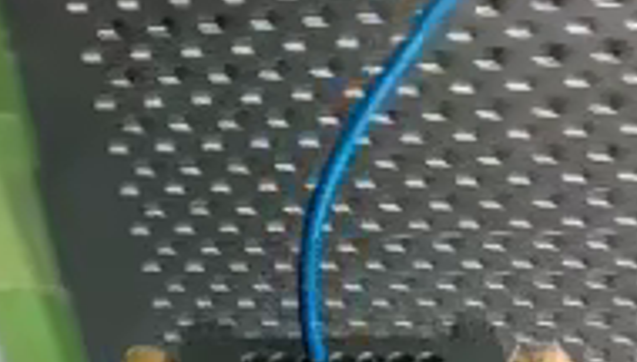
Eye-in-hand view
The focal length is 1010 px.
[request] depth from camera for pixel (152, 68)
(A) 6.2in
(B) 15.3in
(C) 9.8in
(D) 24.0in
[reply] (B)
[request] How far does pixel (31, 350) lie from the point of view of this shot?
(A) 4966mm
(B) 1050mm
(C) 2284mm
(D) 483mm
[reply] (D)
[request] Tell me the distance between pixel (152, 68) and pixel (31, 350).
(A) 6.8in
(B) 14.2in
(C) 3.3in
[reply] (A)
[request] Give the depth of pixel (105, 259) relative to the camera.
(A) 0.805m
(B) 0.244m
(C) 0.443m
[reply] (C)
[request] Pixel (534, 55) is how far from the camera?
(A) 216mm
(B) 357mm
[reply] (B)
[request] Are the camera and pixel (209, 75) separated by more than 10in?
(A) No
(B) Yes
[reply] (B)
